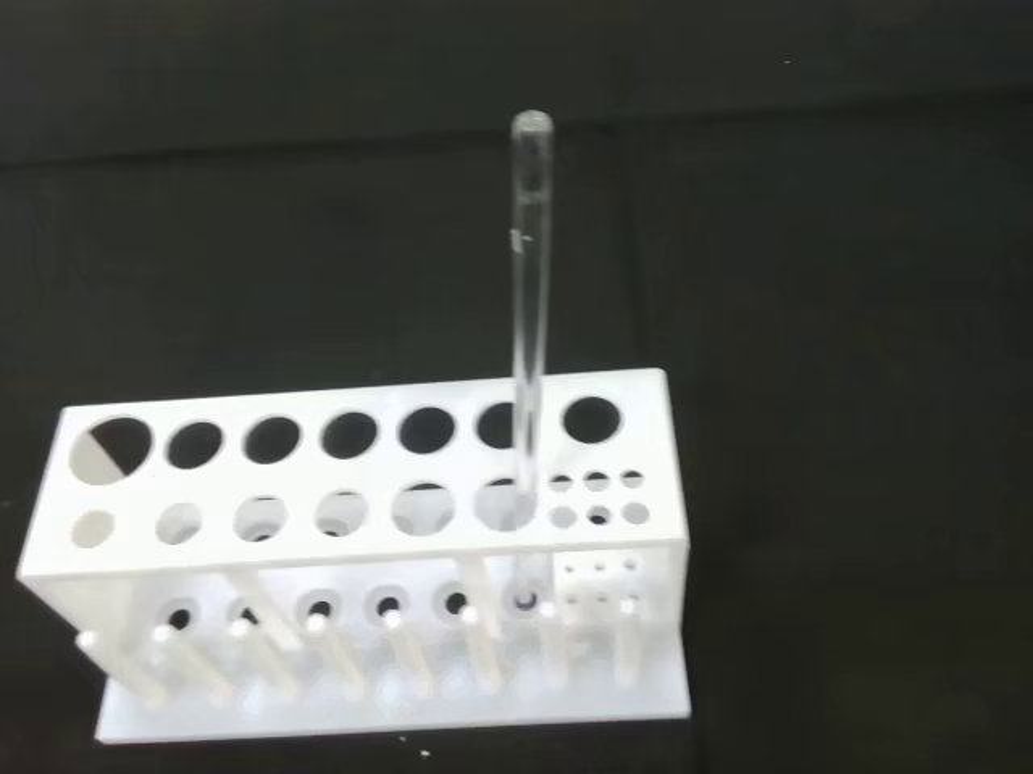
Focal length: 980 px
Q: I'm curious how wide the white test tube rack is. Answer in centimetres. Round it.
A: 13
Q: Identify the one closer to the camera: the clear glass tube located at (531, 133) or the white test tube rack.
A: clear glass tube
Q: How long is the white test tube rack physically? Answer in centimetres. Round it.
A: 23
